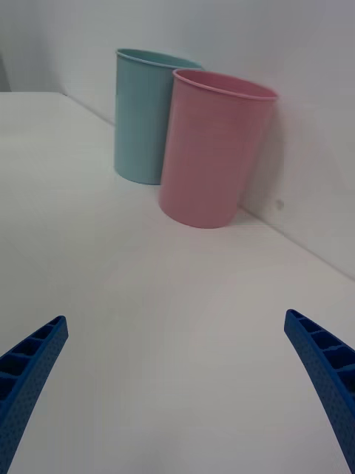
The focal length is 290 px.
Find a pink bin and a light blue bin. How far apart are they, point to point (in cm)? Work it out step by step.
Pink bin: at (211, 149), depth ≈ 42.9 cm
Light blue bin: at (140, 119), depth ≈ 51.9 cm
Gap in the image plane ≈ 14.1 cm
Depth gap = 51.9 − 42.9 = 9.0 cm
Straight-line distance = √(gap in the image plane² + depth gap²) = √(14.1² + 9.0²) = 16.7 cm
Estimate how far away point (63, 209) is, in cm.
48.4
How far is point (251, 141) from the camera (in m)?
0.432
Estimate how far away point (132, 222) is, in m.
0.491
